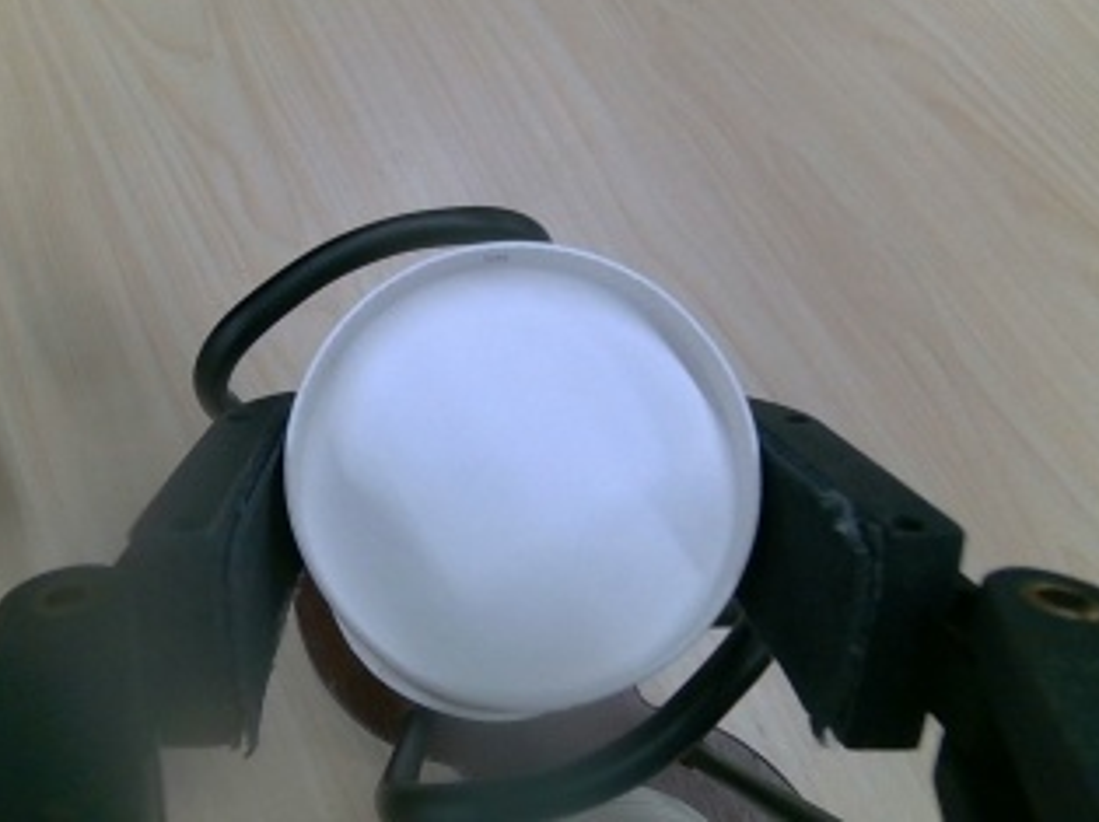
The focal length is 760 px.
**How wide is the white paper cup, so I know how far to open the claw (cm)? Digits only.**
5.0

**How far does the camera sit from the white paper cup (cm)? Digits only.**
8.3

